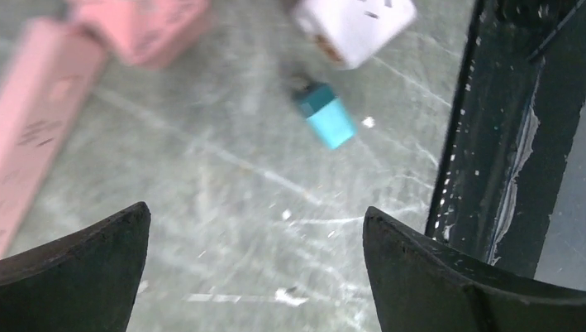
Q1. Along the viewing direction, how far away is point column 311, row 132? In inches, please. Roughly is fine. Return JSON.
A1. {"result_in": 12}

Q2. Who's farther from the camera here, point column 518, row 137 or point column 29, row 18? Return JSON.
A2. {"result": "point column 518, row 137"}

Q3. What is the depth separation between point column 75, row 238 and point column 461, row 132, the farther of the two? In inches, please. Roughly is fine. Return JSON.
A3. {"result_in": 9}

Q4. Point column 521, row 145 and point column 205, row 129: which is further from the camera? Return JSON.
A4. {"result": "point column 521, row 145"}

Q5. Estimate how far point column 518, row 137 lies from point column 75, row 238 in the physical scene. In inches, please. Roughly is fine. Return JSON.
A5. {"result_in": 14}

